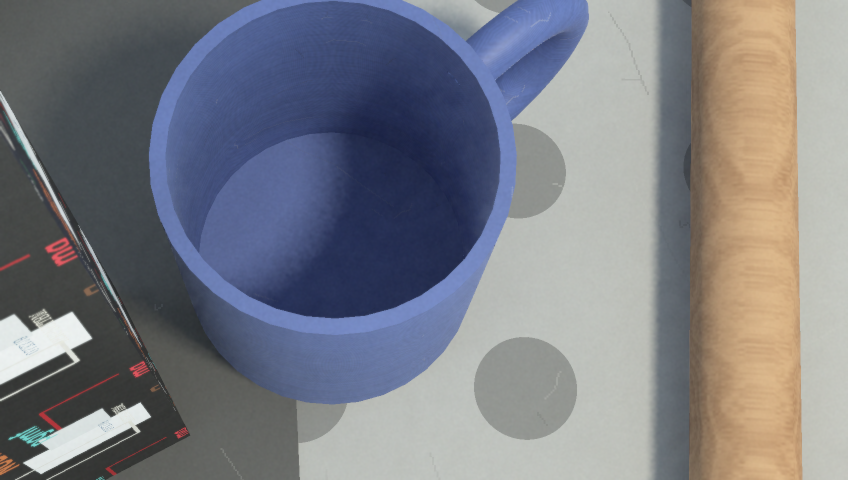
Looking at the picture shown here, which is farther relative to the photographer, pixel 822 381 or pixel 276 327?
pixel 822 381

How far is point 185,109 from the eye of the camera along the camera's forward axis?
279 mm

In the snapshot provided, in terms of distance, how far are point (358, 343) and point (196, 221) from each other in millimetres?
73

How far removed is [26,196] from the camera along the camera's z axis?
15.3 centimetres

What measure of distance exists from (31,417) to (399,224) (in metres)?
0.124

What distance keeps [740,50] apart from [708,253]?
0.049 meters

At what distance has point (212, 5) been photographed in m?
0.360

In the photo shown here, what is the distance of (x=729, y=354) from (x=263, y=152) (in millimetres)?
117

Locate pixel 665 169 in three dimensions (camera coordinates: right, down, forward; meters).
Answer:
(0.059, -0.017, 0.358)

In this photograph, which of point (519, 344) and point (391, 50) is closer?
point (391, 50)

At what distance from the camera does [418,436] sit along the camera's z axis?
0.336 metres

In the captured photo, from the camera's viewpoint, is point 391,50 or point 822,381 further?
point 822,381

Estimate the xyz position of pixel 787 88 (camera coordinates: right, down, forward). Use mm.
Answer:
(85, -35, 340)

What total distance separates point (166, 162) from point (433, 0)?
0.388ft

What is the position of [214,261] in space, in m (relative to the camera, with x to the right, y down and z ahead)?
(-0.049, 0.005, 0.339)

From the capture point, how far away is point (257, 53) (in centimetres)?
29.2

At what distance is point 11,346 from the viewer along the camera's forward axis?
0.651 ft

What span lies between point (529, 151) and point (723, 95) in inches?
1.91

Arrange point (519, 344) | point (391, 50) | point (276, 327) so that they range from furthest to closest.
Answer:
point (519, 344) → point (391, 50) → point (276, 327)

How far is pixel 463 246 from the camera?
342mm

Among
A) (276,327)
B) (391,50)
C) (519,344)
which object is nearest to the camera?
(276,327)

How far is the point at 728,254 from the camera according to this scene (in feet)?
1.076

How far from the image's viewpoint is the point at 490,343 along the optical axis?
1.126 ft
